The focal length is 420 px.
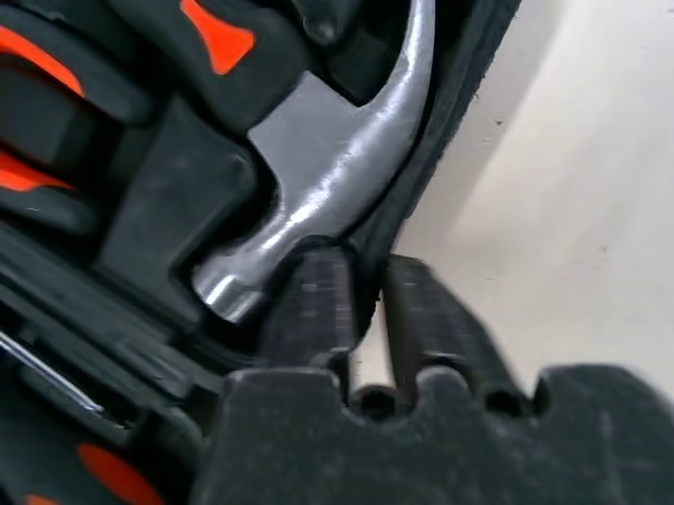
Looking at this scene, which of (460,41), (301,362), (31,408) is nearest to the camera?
(301,362)

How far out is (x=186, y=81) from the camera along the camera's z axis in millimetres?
113

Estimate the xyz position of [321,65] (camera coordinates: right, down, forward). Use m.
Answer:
(-0.002, -0.048, 0.108)

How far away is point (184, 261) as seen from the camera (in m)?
0.110

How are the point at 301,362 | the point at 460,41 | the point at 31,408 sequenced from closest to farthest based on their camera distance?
the point at 301,362 → the point at 460,41 → the point at 31,408

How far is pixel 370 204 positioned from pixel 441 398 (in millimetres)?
62

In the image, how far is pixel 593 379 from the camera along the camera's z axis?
6.4cm

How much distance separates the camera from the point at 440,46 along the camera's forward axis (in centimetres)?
10.2

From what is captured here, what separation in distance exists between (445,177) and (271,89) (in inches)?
2.15

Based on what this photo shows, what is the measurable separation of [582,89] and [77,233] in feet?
0.490

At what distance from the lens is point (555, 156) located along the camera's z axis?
11.8cm

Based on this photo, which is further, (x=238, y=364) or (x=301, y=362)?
(x=238, y=364)

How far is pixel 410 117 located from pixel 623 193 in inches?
2.57

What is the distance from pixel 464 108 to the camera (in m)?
0.110

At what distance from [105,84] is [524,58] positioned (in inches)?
4.73

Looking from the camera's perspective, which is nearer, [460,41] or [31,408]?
[460,41]

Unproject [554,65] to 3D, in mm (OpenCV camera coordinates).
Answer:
(64, -53, 118)

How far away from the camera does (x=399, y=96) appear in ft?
0.333

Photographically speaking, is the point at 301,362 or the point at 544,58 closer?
the point at 301,362

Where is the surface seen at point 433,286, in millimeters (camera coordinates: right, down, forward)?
(25, 8, 99)

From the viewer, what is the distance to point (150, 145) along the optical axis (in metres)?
0.114

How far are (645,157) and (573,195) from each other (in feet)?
0.069

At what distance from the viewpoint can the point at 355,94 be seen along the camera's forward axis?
107 millimetres
